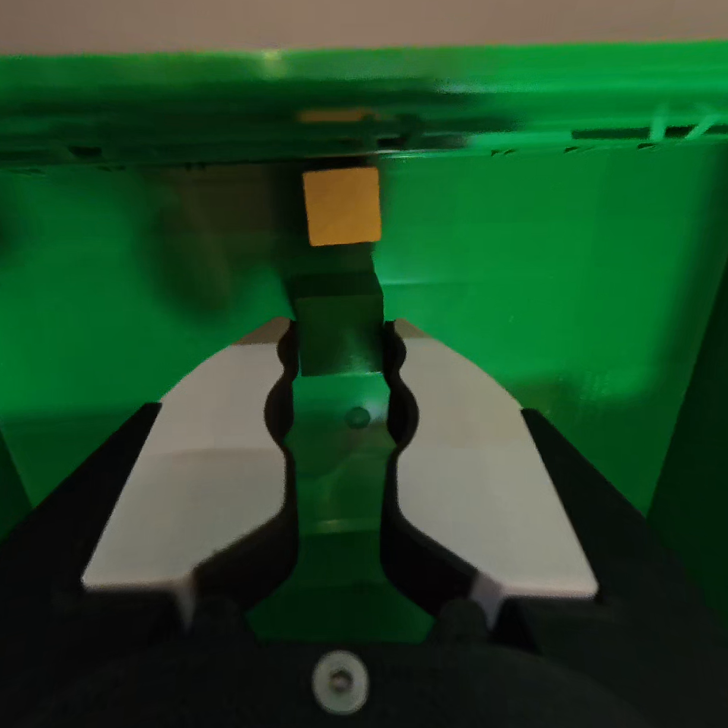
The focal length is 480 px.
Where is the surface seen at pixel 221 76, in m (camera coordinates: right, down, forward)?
(-0.015, -0.029, 0.046)

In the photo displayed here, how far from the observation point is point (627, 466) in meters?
0.21

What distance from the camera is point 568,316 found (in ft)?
0.57

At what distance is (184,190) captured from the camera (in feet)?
0.46

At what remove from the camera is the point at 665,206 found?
161 mm

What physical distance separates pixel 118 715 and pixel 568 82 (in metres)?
0.08

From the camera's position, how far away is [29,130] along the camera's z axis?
56 mm

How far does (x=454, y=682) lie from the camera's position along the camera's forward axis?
5.2 cm

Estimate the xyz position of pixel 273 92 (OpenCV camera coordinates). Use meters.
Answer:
(-0.010, -0.028, 0.049)

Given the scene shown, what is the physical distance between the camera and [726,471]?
0.605 ft

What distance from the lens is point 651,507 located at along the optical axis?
22.3 cm

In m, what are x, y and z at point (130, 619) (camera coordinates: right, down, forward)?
(-0.029, 0.031, 0.059)

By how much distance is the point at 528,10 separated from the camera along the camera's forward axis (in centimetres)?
13.3
